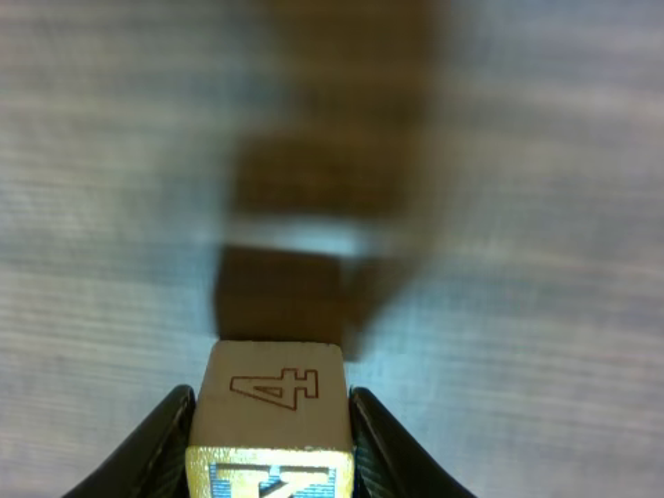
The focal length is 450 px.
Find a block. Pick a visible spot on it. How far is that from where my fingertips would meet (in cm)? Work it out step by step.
Where the fingertips would meet: pixel (268, 412), depth ~ 9.5 cm
Block: pixel (269, 441), depth ~ 7.7 cm
Forward = object depth - fingertip depth = 7.7 - 9.5 = -1.8 cm
Right of the fingertips ~ 0.0 cm
Down from the fingertips ~ -0.2 cm
Distance = sqrt(forward**2 + right**2 + down**2) = sqrt((-1.8)**2 + 0.0**2 + (-0.2)**2) = 1.8 cm
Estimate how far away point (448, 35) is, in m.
0.068
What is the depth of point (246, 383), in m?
0.089
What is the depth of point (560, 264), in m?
0.084
